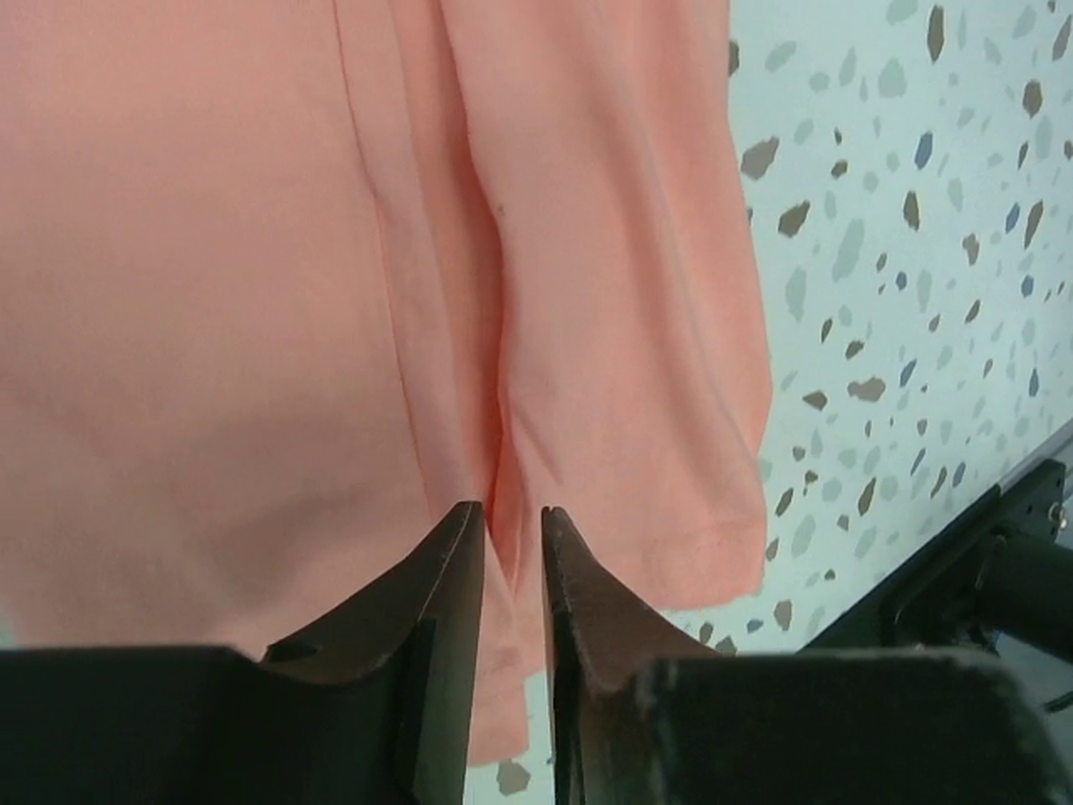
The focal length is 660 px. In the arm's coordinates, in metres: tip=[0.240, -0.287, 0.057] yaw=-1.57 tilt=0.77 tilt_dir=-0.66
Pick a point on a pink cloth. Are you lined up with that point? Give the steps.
Pink cloth: pixel (356, 267)
Going straight down, the gripper lands at: (429, 455)
Error right in the picture ≈ -0.018 m
Error up in the picture ≈ 0.053 m
Picture right, in the arm's axes = (cos(yaw), sin(yaw)) = (cos(-1.57), sin(-1.57)) = (0.001, -1.000)
Picture up, in the arm's axes = (-sin(yaw), cos(yaw)) = (1.000, 0.001)
Move = error right × picture right + error up × picture up = -0.018 × (0.001, -1.000) + 0.053 × (1.000, 0.001) = (0.053, 0.018) m
Target = tip + move = (0.240, -0.287) + (0.053, 0.018) = (0.293, -0.269) m
Length of the move = √(0.053² + 0.018²) = 0.056 m
Lined up (within 0.02 m)? 0.056 ≥ 0.02, so no
